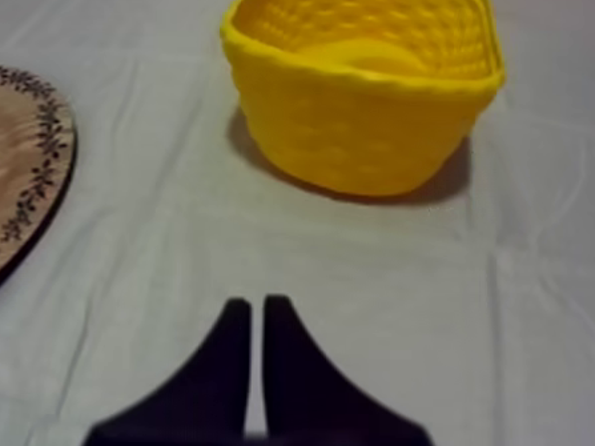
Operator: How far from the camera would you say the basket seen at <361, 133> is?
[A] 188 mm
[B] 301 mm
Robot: B
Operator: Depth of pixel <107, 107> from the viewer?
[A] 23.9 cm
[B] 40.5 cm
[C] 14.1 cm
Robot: B
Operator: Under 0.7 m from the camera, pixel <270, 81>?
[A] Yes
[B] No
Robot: A
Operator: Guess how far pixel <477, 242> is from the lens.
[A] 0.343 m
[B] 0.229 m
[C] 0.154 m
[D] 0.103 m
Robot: A
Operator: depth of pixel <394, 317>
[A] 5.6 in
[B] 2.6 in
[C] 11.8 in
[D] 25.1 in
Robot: C
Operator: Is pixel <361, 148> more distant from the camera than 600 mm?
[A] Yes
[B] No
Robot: B
